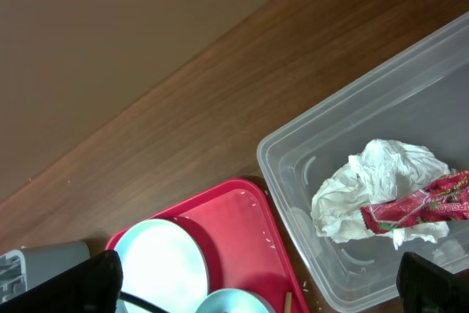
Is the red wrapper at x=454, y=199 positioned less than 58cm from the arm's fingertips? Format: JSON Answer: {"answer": true}
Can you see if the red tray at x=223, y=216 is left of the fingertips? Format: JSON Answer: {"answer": true}
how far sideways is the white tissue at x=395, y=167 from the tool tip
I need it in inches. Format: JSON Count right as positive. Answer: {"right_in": 5.9}
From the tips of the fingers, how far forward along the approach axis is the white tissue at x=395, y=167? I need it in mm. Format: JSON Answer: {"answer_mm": 216}
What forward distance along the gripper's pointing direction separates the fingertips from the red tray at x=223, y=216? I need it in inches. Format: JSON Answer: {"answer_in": 10.8}
